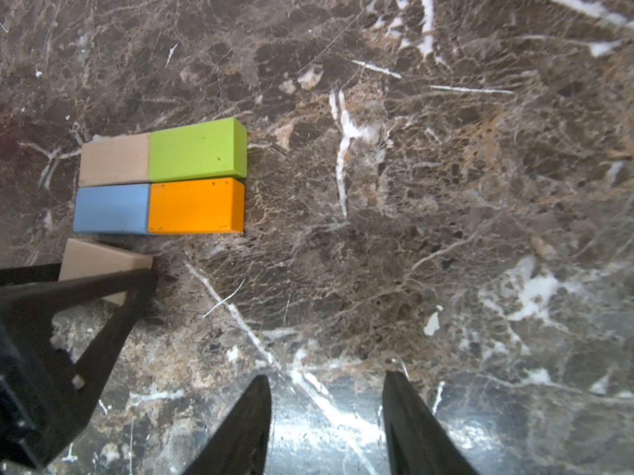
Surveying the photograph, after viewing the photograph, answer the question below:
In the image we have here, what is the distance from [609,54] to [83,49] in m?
0.346

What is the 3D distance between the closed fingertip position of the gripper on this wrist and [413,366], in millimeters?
58

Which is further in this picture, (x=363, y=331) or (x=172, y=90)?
(x=172, y=90)

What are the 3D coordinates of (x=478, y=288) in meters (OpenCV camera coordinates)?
(0.079, 0.023, 0.126)

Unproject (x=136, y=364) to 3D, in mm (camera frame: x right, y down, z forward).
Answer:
(-117, 77, 180)

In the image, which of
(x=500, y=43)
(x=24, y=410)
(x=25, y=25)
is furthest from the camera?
(x=25, y=25)

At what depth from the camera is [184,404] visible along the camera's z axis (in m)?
0.167

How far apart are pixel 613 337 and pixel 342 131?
156 mm

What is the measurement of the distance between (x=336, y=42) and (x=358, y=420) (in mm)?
199

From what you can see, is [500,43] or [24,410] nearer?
[24,410]

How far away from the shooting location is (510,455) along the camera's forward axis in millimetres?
117

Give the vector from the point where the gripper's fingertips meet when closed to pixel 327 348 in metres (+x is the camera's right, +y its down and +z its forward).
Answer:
(0.001, 0.006, 0.050)

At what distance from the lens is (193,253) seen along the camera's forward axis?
6.87 inches

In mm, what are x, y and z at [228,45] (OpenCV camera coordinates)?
(-59, -121, 181)

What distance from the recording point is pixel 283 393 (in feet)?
0.491

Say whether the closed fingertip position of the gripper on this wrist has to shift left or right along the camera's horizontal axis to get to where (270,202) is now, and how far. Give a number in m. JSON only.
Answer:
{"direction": "left", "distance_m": 0.032}

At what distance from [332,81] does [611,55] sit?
0.135 meters

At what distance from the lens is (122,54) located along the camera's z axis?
8.21 inches

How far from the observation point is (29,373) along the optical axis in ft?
0.359

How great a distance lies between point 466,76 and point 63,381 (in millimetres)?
234

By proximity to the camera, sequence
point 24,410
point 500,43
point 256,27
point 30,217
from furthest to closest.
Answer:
point 30,217
point 256,27
point 500,43
point 24,410

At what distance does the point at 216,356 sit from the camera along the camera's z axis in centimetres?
16.3

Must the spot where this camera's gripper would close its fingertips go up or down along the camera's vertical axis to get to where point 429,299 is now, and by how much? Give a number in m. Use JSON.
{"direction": "up", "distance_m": 0.021}

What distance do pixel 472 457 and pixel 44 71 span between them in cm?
39.2

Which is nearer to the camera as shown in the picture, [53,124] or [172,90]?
[172,90]

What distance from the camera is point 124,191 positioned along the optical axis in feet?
0.576

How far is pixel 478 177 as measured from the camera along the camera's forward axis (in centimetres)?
13.0
